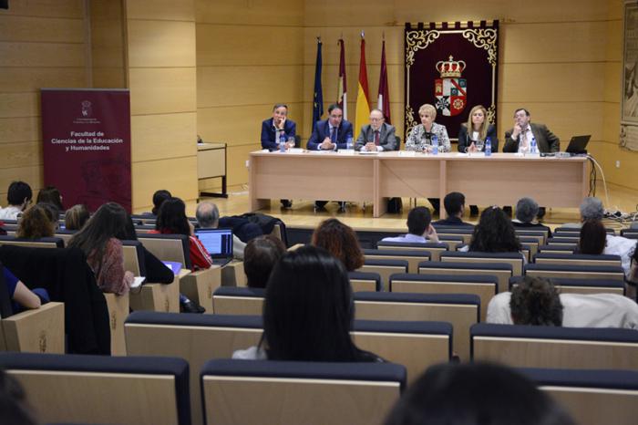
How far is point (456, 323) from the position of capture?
334 cm

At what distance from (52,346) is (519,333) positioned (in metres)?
2.30

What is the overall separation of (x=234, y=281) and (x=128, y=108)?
491cm

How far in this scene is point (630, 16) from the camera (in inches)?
479

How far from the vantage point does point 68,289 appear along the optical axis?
4.27 metres

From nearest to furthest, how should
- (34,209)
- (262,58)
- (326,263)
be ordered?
(326,263) → (34,209) → (262,58)

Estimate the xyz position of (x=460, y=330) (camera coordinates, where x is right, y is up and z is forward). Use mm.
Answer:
(528, -440, 3350)

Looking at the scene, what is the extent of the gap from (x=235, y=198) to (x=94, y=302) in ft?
25.9

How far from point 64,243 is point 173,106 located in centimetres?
669

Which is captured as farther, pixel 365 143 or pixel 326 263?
pixel 365 143

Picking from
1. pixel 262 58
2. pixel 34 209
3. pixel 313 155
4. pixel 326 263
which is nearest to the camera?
pixel 326 263

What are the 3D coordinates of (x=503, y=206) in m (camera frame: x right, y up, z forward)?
(2.17, 0.07, 10.57)

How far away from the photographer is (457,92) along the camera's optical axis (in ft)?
43.8

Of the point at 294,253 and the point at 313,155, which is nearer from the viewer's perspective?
the point at 294,253

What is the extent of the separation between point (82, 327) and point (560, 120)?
10.4 meters

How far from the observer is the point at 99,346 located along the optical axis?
4.41 m

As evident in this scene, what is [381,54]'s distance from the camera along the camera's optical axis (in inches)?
537

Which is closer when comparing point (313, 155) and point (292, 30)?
point (313, 155)

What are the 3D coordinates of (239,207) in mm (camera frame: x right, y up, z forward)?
(-1008, 63, 11367)

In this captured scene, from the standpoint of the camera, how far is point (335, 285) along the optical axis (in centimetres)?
204

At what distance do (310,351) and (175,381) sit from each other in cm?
31

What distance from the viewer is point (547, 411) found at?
883mm

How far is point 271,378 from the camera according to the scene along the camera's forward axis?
188cm
